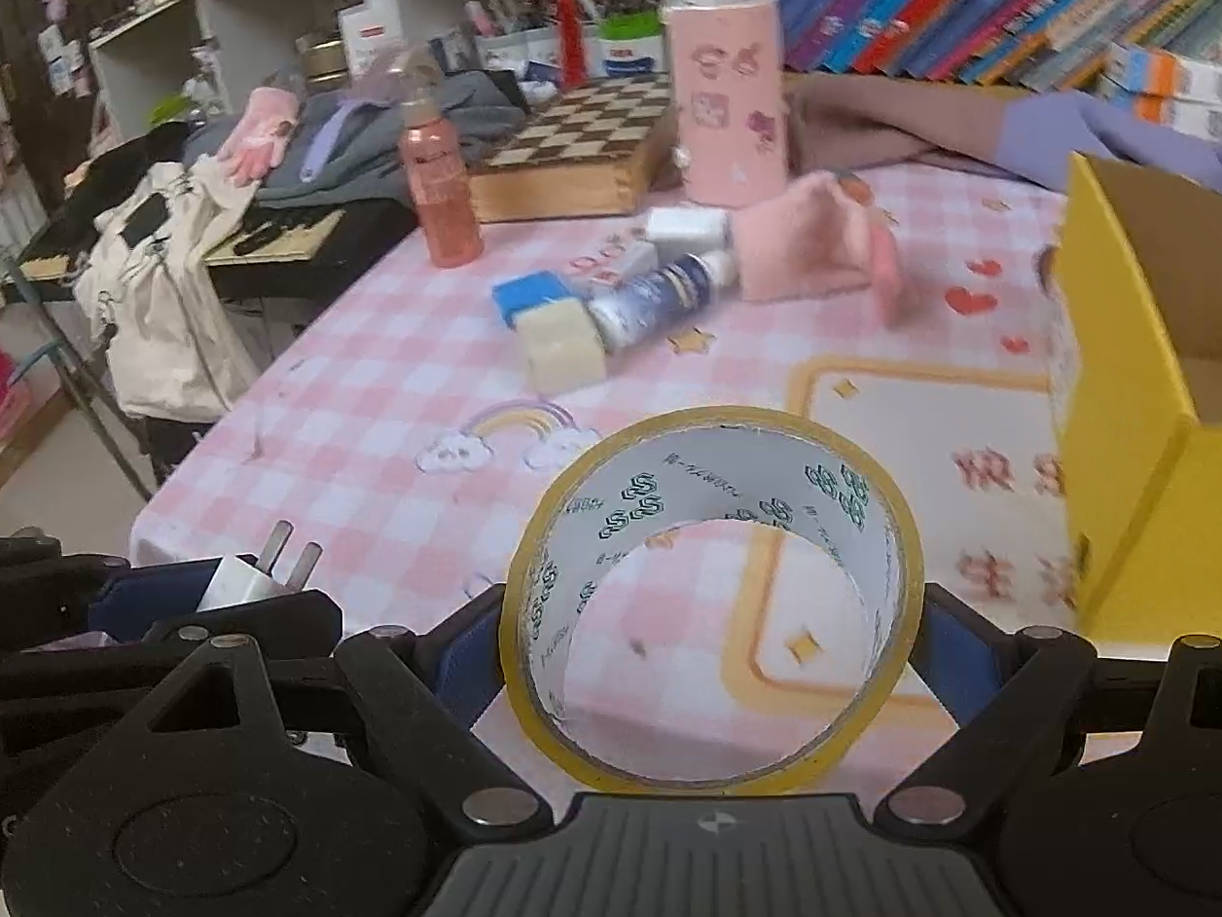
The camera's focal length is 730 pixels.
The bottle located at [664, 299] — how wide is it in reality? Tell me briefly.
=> Looks like 3.5cm.
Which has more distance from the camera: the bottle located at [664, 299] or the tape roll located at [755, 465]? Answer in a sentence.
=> The bottle sits farther back.
